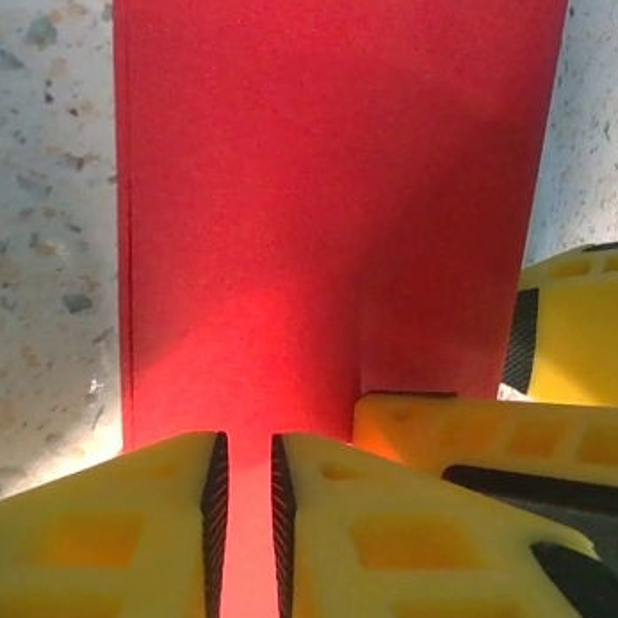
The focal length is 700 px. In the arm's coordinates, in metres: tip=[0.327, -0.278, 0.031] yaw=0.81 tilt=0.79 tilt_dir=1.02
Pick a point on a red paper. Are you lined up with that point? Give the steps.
Red paper: at (337, 77)
Where the gripper would land if it went straight down: (158, 403)
Offset right in the image ~ 0.035 m
Offset up in the image ~ 0.047 m
Image right, in the arm's axes = (cos(yaw), sin(yaw)) = (cos(0.81), sin(0.81)) = (0.689, 0.724)
Image up, in the arm's axes = (-sin(yaw), cos(yaw)) = (-0.724, 0.689)
Move = offset right * image right + offset up * image up = 0.035 * (0.689, 0.724) + 0.047 * (-0.724, 0.689) = (-0.010, 0.058) m
Target = tip + move = (0.327, -0.278) + (-0.010, 0.058) = (0.317, -0.220) m
Distance to move = sqrt((-0.010)**2 + 0.058**2) = 0.059 m
Lined up (within 0.02 m)? 0.059 >= 0.02, so no
